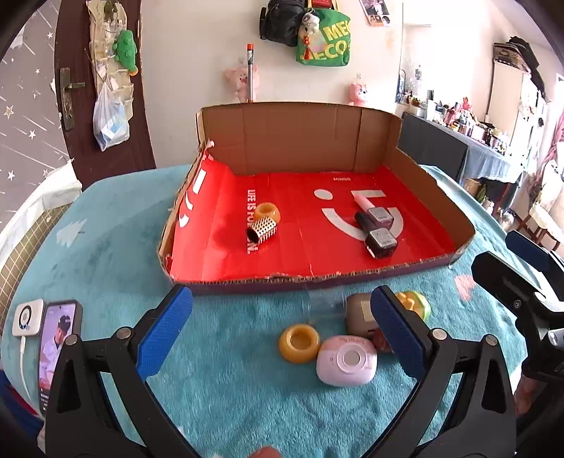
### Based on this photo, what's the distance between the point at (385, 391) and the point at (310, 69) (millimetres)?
Somewhere around 1481 millimetres.

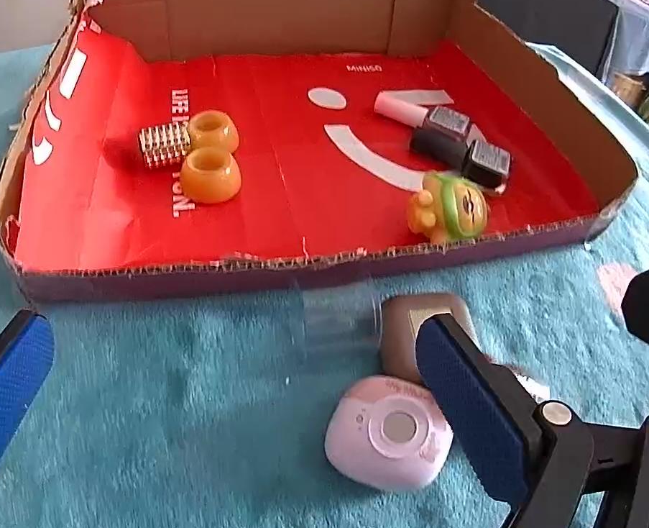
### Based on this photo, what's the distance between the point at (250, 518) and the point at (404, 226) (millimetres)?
Somewhere around 179 millimetres.

